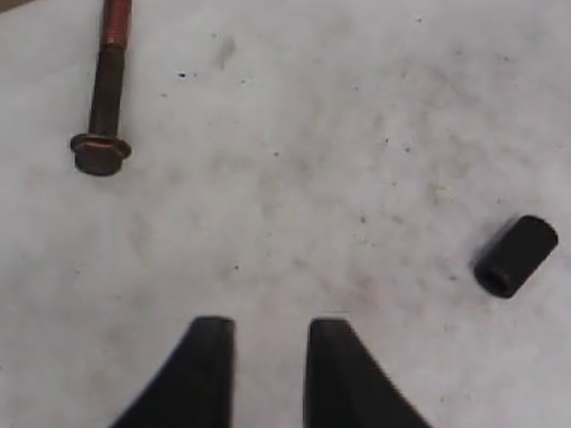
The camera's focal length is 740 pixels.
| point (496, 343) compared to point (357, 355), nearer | point (357, 355) |
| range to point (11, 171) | 0.25 m |
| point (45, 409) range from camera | 0.23 m |
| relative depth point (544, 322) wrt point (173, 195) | 0.04 m |
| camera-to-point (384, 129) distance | 0.30 m |
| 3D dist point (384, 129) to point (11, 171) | 0.14 m |
